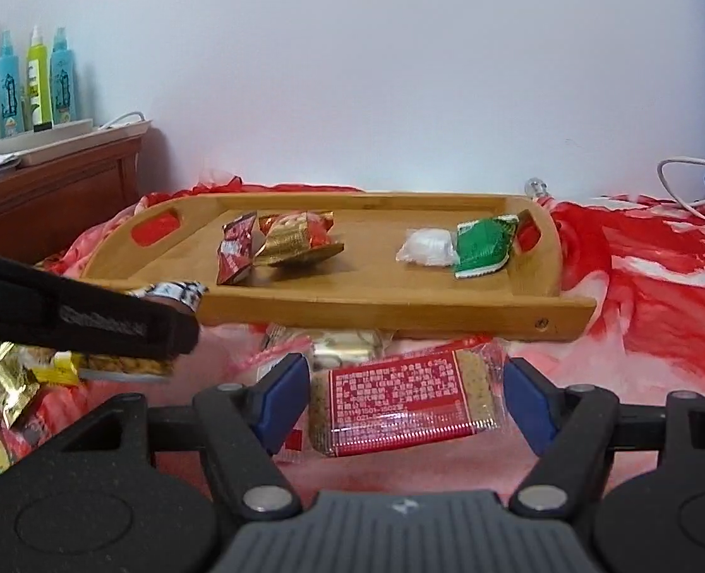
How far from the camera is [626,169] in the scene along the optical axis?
0.626 m

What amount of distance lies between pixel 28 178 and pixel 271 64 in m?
0.408

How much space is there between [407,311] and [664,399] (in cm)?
14.7

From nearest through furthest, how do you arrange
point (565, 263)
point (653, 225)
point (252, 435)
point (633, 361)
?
1. point (252, 435)
2. point (633, 361)
3. point (565, 263)
4. point (653, 225)

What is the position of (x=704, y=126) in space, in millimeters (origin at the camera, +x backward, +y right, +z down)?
(-562, 553, -248)

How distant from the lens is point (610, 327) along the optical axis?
0.791 feet

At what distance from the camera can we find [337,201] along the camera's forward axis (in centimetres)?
49.7

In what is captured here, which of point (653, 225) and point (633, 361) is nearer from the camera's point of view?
point (633, 361)

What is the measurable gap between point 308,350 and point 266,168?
0.565 meters

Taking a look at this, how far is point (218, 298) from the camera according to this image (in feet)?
0.925

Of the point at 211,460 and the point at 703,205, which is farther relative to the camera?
the point at 703,205

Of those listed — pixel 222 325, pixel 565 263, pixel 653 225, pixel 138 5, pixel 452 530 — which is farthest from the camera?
pixel 138 5

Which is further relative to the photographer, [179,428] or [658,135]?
[658,135]

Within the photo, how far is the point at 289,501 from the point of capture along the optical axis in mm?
60

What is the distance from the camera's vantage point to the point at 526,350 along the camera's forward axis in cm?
24.5

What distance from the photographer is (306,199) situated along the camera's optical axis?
50.3cm

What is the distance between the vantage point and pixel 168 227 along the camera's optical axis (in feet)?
1.458

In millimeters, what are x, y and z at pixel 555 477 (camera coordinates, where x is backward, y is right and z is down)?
(-61, 29, 29)

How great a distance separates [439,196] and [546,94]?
303mm

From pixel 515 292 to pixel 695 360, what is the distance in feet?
0.410

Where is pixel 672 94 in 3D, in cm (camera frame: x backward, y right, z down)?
(-55.8, 48.7, -29.1)

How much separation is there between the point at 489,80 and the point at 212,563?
69.8 centimetres

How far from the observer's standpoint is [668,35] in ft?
1.711
